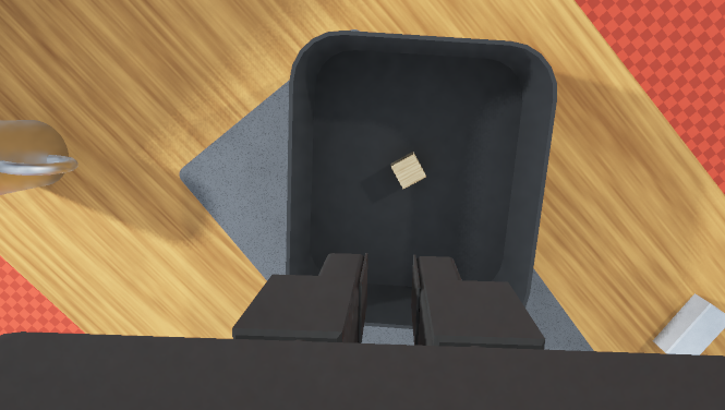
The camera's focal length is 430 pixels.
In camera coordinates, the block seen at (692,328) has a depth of 40 centimeters.
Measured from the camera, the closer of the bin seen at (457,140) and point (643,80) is the bin seen at (457,140).
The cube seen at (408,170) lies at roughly 39 centimeters from the camera.
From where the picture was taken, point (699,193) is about 40 centimeters away.
